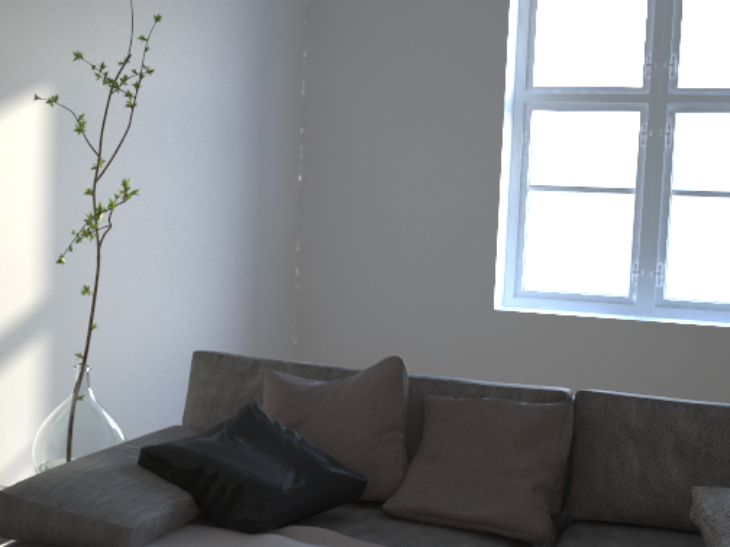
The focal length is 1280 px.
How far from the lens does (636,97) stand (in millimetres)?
5646

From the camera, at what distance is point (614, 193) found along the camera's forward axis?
226 inches

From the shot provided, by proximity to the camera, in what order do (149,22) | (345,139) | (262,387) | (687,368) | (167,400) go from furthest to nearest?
1. (345,139)
2. (687,368)
3. (167,400)
4. (149,22)
5. (262,387)

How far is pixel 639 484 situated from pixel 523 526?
36cm

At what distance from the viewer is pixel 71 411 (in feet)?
11.5

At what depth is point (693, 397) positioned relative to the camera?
5452 millimetres

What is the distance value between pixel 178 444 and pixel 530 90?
3.24 m

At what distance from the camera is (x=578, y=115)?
577 centimetres

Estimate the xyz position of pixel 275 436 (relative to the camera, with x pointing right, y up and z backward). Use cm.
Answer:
(-22, -40, -314)

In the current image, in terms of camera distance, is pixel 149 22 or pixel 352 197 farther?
pixel 352 197

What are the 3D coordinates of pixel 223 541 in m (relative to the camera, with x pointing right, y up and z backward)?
(-0.31, -0.59, -2.81)

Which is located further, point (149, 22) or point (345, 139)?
point (345, 139)

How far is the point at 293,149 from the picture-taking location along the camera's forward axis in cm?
583

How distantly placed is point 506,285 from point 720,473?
9.02 feet

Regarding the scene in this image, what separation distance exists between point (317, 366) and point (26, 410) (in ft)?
3.14

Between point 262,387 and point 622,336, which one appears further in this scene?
point 622,336

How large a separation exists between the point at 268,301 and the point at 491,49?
146 cm

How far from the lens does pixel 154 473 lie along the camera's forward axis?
300 centimetres

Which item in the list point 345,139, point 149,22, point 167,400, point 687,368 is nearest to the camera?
point 149,22

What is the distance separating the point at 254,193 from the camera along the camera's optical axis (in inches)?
214

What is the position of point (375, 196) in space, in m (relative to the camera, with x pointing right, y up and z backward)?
(0.05, 0.35, -5.82)

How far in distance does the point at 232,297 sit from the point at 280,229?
574 millimetres

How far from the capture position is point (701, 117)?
562cm
